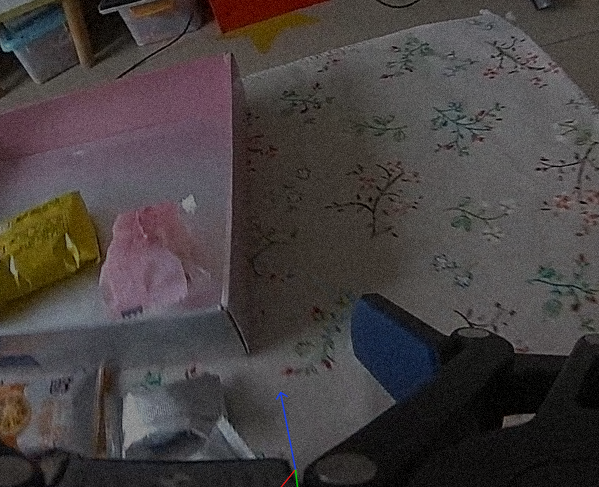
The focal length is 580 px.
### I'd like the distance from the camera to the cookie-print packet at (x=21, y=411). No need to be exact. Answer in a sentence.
Relative to the camera, the cookie-print packet at (x=21, y=411) sits at a depth of 0.26 m.

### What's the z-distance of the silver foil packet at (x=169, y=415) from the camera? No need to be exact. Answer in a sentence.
The silver foil packet at (x=169, y=415) sits 0.24 m from the camera.

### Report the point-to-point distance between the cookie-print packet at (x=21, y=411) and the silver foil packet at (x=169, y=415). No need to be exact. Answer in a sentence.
As the crow flies, the cookie-print packet at (x=21, y=411) to the silver foil packet at (x=169, y=415) is 0.08 m.

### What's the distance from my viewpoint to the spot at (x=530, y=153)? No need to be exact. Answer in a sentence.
The camera sees the spot at (x=530, y=153) at a depth of 0.31 m.

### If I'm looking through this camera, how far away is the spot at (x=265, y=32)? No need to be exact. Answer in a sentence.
The camera is separated from the spot at (x=265, y=32) by 1.00 m.

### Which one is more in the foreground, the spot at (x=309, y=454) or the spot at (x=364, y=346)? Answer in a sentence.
The nearer to the camera, of the spot at (x=309, y=454) and the spot at (x=364, y=346), is the spot at (x=364, y=346).

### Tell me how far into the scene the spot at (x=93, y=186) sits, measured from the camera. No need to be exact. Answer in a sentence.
The z-distance from the camera to the spot at (x=93, y=186) is 0.37 m.

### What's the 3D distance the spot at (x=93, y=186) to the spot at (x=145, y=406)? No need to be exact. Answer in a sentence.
The straight-line distance between the spot at (x=93, y=186) and the spot at (x=145, y=406) is 0.18 m.

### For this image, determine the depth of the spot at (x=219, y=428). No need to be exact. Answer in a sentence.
The depth of the spot at (x=219, y=428) is 0.22 m.

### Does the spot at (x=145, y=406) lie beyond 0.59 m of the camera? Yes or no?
No

